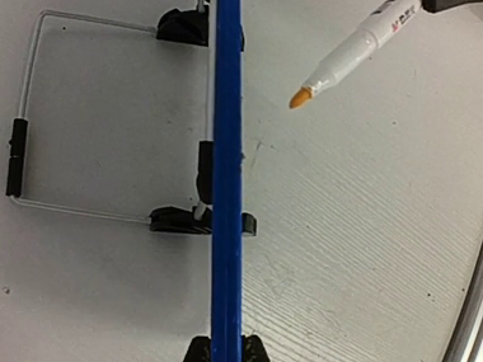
1. Which vertical edge of the picture, right or left, is nearest to the marker located at x=389, y=18?
Right
2. If the marker located at x=389, y=18 were pushed directly away from the yellow cap located at x=301, y=97, would it move to the left or right in the image?
Right
